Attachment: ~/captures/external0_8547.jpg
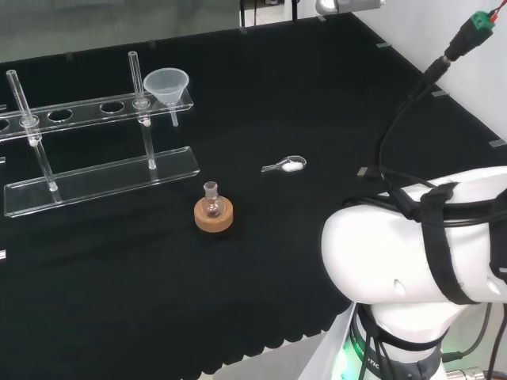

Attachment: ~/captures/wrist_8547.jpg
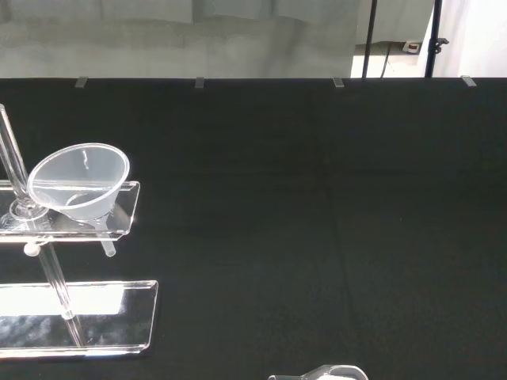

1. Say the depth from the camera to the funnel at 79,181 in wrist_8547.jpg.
about 0.477 meters
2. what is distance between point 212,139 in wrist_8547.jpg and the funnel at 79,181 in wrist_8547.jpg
about 0.409 meters
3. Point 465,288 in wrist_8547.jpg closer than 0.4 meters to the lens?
no
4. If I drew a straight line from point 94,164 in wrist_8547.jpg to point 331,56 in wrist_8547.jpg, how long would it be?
about 0.761 meters
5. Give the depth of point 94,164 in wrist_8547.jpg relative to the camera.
about 0.474 meters
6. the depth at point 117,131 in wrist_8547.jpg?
about 0.881 meters
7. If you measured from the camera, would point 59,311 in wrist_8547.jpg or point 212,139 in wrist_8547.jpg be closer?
point 59,311 in wrist_8547.jpg
